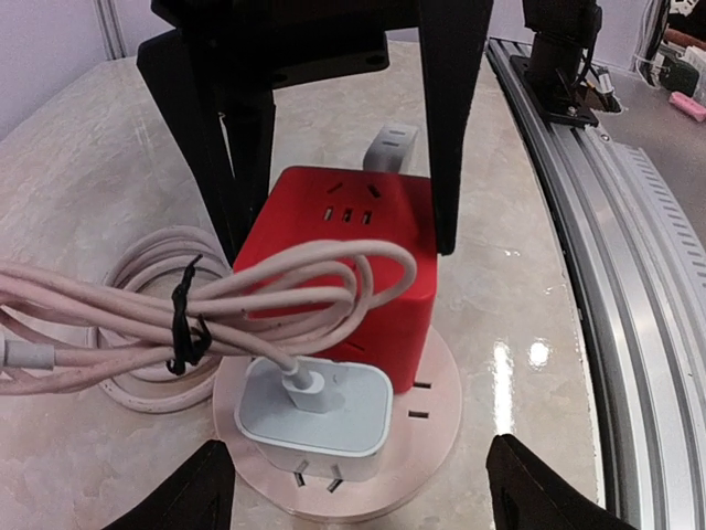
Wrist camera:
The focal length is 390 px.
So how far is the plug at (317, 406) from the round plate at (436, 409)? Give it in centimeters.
About 6.4 cm.

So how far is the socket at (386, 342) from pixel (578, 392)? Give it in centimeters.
About 12.3 cm.

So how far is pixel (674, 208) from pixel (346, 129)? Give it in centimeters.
About 30.8 cm.

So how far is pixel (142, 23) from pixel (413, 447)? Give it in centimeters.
About 85.2 cm.

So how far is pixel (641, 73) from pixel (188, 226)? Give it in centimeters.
About 74.9 cm.

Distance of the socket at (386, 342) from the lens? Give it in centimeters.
About 11.6 cm.

